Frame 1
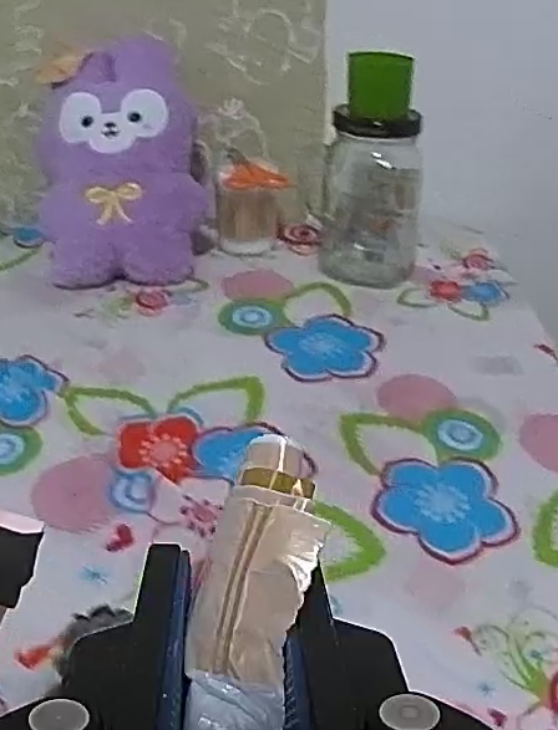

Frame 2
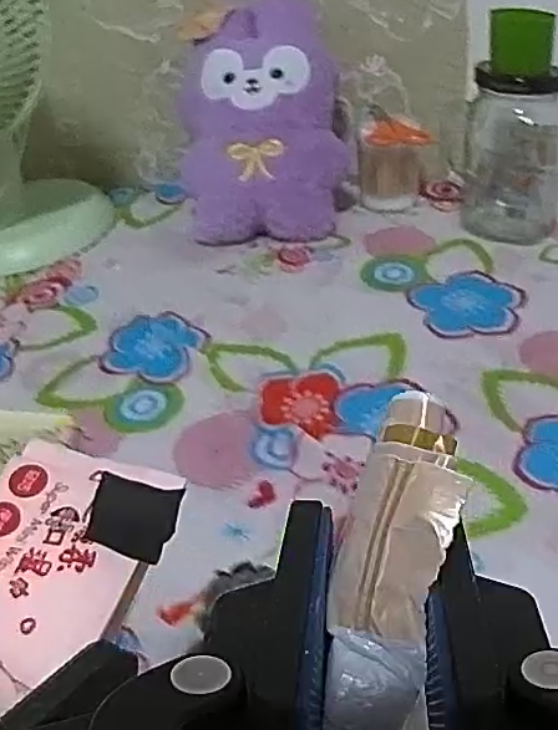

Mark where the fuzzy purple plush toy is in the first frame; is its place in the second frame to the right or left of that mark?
right
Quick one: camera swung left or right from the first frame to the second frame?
left
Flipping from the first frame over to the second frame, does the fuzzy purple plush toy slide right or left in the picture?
right
